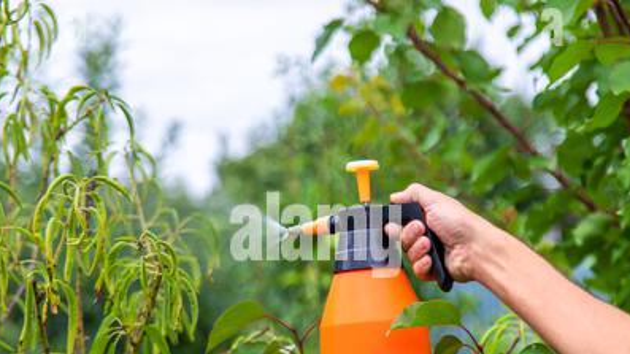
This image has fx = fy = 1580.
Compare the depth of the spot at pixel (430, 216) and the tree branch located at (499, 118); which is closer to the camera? the spot at pixel (430, 216)
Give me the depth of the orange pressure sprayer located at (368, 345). 1.47 m
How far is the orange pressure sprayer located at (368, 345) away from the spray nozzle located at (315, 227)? 0.15 m
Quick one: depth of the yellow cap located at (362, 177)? 1.55 m
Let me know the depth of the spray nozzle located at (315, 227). 1.57 m
